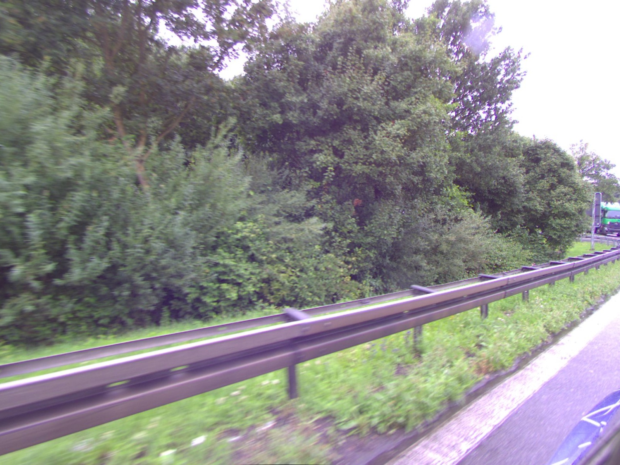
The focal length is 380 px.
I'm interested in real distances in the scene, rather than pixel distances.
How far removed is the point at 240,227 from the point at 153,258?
215cm

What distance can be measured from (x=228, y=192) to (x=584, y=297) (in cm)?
732

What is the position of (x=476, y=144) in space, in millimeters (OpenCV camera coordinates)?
(6722, -3421, 16031)

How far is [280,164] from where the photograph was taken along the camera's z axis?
12003mm

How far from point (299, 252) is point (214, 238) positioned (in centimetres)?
226

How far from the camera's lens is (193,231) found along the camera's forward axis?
6937 millimetres

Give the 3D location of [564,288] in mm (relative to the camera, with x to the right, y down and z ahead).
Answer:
(5219, 1104, 8298)

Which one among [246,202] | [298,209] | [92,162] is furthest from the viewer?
[298,209]

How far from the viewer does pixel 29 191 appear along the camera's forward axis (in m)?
5.15

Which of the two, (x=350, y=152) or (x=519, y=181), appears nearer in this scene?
(x=350, y=152)

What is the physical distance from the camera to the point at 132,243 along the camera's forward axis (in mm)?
5848

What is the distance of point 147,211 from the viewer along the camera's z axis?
6224 millimetres

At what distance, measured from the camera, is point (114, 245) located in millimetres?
5609

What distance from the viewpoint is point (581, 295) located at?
780 centimetres

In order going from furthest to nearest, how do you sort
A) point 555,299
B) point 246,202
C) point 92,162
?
1. point 246,202
2. point 555,299
3. point 92,162

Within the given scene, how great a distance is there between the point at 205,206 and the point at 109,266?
2.16 metres

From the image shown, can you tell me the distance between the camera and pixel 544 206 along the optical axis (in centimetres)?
2103

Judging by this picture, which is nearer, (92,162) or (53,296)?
(92,162)

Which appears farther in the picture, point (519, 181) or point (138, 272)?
point (519, 181)

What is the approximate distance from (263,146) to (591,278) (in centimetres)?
953

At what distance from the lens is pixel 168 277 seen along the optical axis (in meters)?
6.48

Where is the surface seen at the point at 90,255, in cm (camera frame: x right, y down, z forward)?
(-339, 34, 574)

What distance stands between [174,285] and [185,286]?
0.69 feet
